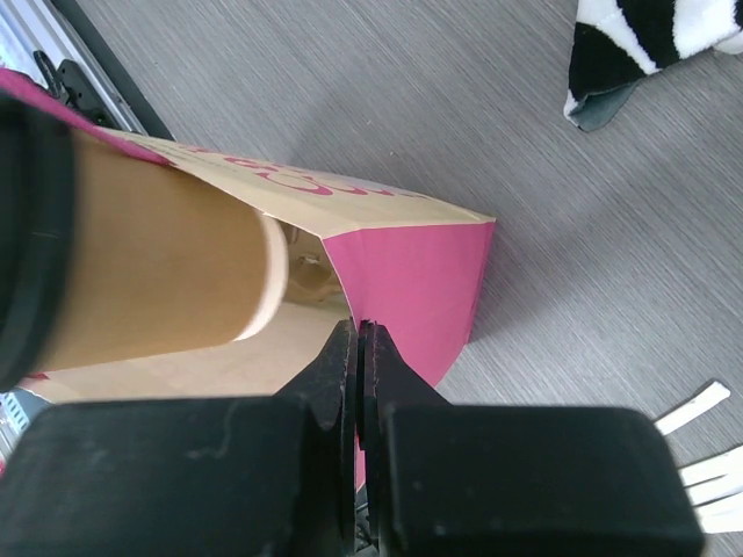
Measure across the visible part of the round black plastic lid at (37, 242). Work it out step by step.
True span ≈ 6.3 cm
Opposite edges: (37, 111), (37, 363)
Span in the image = 363 - 111 = 252 px
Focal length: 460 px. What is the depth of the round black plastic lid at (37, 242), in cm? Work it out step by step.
Distance = focal length · true span / span in the image = 460 · 6.3 / 252 = 11.5 cm
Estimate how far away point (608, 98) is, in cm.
30.8
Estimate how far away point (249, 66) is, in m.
0.44
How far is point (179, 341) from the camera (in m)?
0.15
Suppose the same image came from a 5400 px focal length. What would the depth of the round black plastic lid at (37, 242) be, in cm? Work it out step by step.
Distance = focal length · true span / span in the image = 5400 · 6.3 / 252 = 135.0 cm
